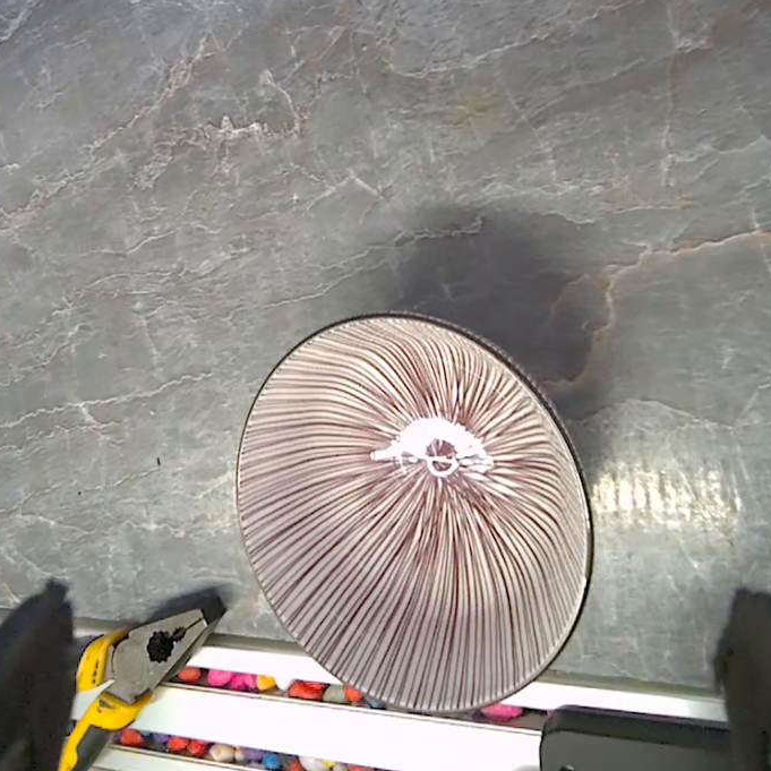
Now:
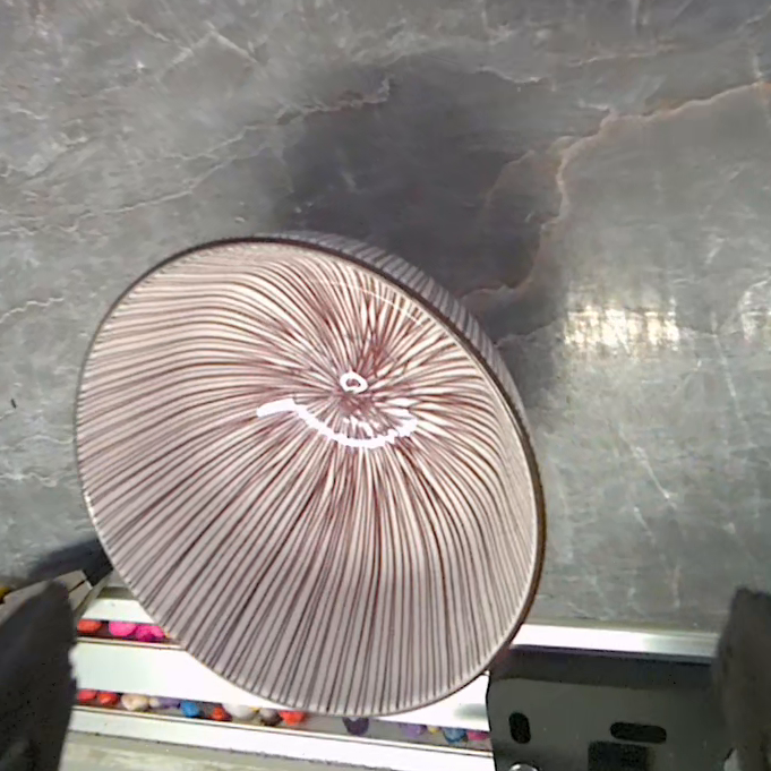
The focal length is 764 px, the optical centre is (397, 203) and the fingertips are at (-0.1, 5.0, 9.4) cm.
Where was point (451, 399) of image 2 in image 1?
[521, 464]
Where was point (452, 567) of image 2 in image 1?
[517, 605]
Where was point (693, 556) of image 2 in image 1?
[718, 622]
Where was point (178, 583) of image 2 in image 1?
[290, 606]
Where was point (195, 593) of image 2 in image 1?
[302, 617]
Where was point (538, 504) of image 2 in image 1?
[589, 557]
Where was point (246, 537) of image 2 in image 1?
[348, 572]
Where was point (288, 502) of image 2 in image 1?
[384, 546]
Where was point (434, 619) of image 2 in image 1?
[500, 650]
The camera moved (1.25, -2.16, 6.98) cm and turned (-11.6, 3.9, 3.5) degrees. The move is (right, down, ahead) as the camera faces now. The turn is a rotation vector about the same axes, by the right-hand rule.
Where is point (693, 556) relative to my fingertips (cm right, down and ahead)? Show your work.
Same point in image 1: (718, 622)
Lens distortion: small
Without the rotation = (718, 622) rotated by (11.6, -3.9, -3.5) degrees = (654, 415)
Parallax in y = 415 - 556 = -141 px
Pixels from centre = 415 - 203 = 212 px
Depth = (focal length * move down - pixels from centre * move ahead) / parallax = (764 * (-2.16) - 212 * 6.98) / (-141) = (-1650.24 - 1479.76) / (-141) = -3130 / (-141) = 22.2 cm
Right of the camera ~ 8.6 cm
Down from the camera ~ 9.6 cm
From the fingertips = (right, down, depth) - fingertips = (8.6, 9.6, 22.2) - (-0.1, 5.0, 9.4) = (8.7, 4.6, 12.8) cm
Between the fingers? no
